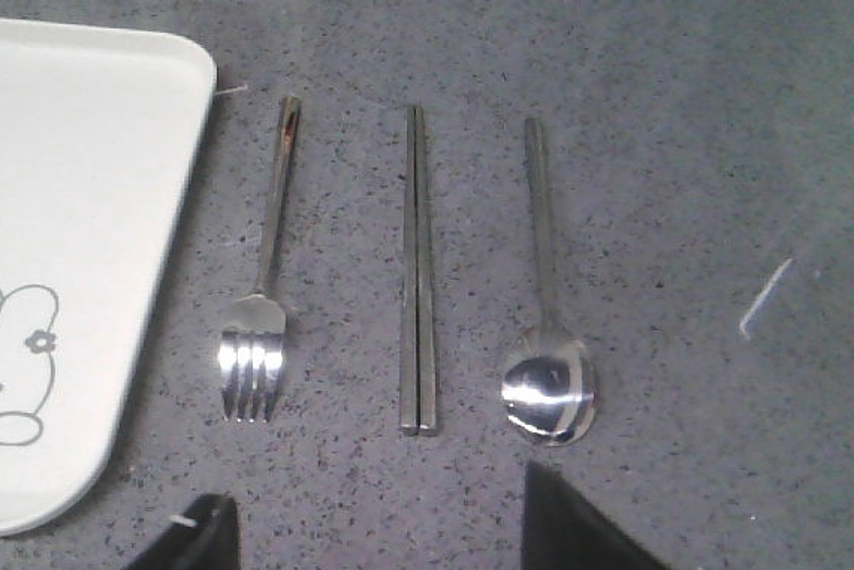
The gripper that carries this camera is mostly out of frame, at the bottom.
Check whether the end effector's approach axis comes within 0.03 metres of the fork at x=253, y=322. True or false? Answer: False
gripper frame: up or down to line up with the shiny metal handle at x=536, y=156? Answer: up
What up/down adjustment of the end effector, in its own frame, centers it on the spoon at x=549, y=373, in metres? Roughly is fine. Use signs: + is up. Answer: -0.04
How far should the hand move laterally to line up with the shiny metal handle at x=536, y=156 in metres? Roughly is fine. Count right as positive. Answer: 0.08
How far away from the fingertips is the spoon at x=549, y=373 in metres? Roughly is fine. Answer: 0.19
